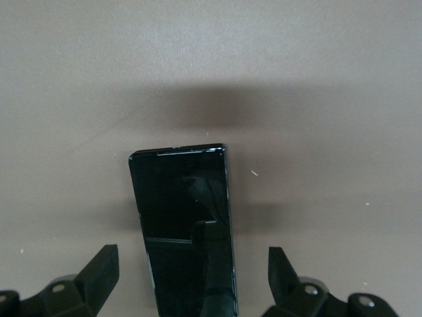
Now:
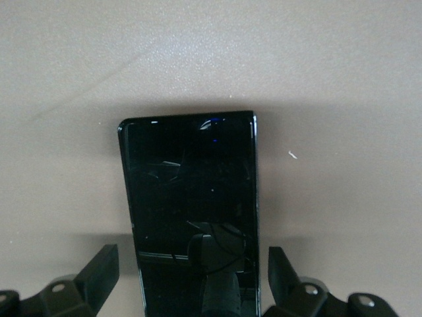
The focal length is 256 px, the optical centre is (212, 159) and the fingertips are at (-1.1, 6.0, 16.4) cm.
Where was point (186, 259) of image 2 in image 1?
[190, 243]
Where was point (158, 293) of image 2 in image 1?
[162, 272]
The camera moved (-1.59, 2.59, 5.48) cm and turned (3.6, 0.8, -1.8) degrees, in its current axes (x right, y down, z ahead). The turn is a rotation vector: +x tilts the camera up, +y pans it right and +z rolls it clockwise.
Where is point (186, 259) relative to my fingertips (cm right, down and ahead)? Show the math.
Same point in image 1: (190, 243)
Lens distortion: small
Without the rotation = (190, 243) rotated by (-3.6, -0.8, 1.8) degrees = (183, 261)
Shift in x = 183 - 186 = -3 px, too small to triangulate
Depth by eye ≈ 14.4 cm
Right of the camera = (x - centre x) * depth / focal length = (186 - 212) * 14.4 / 256 = -1.5 cm
Down from the camera = (y - centre y) * depth / focal length = (259 - 159) * 14.4 / 256 = 5.6 cm
From the fingertips = (right, down, depth) - fingertips = (-1.5, 5.6, 14.4) - (-1.1, 6.0, 16.4) = (-0.4, -0.4, -2.0) cm
Between the fingers? yes
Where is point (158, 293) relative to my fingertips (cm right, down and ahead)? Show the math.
Same point in image 1: (162, 272)
Lens distortion: small
Without the rotation = (162, 272) rotated by (-3.6, -0.8, 1.8) degrees = (153, 290)
Shift in x = 153 - 158 = -5 px, too small to triangulate
Depth by eye ≈ 15.1 cm
Right of the camera = (x - centre x) * depth / focal length = (158 - 212) * 15.1 / 256 = -3.2 cm
Down from the camera = (y - centre y) * depth / focal length = (293 - 159) * 15.1 / 256 = 7.9 cm
From the fingertips = (right, down, depth) - fingertips = (-3.2, 7.9, 15.1) - (-1.1, 6.0, 16.4) = (-2.1, 1.9, -1.3) cm
Between the fingers? no
